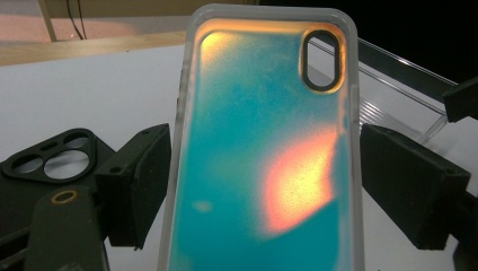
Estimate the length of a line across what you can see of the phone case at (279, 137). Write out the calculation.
Actual size ≈ 6.4 cm
Endpoints: (174, 137), (357, 137)
Size in pixels = 357 - 174 = 183 px
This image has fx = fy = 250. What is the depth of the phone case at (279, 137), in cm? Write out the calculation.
Depth = focal length × actual size / size in pixels = 250 × 6.4 / 183 = 8.7 cm
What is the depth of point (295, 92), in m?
0.087
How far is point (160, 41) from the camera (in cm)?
44.5
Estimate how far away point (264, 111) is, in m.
0.086
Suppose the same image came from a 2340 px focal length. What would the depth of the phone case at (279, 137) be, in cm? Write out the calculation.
Depth = focal length × actual size / size in pixels = 2340 × 6.4 / 183 = 81.8 cm
